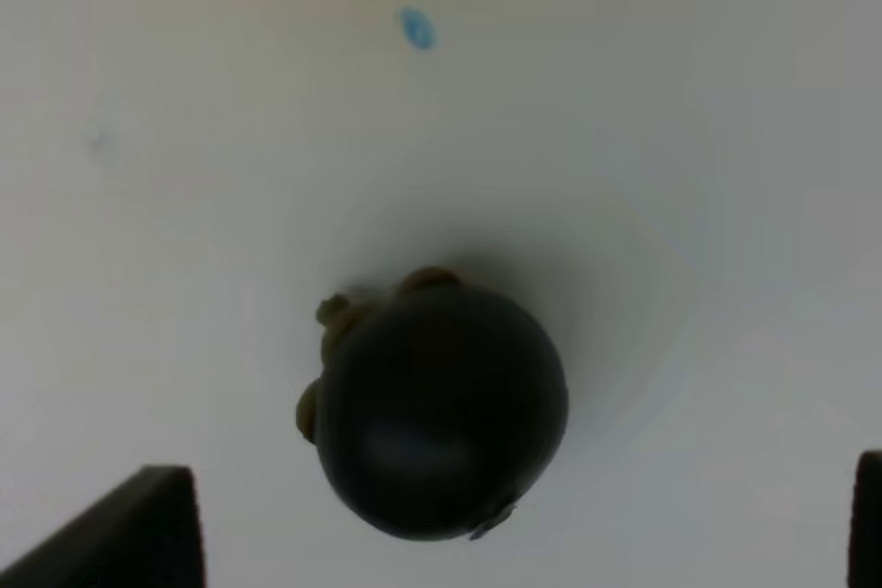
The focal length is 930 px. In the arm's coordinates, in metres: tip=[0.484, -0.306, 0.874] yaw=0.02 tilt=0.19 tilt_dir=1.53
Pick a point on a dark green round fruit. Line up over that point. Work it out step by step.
Dark green round fruit: at (442, 411)
Where the gripper would land: (509, 305)
Offset right in the image ≈ -0.015 m
Offset up in the image ≈ -0.020 m
Image right, in the arm's axes = (cos(yaw), sin(yaw)) = (cos(0.02), sin(0.02)) = (1.000, 0.020)
Image up, in the arm's axes = (-sin(yaw), cos(yaw)) = (-0.020, 1.000)
Move = offset right * image right + offset up * image up = -0.015 * (1.000, 0.020) + (-0.020) * (-0.020, 1.000) = (-0.015, -0.020) m
New position = tip + move = (0.484, -0.306) + (-0.015, -0.020) = (0.469, -0.326) m
Length of the move = sqrt((-0.015)^2 + (-0.020)^2) = 0.025 m
Already lined up (within 0.02 m)? 0.025 >= 0.02, so no
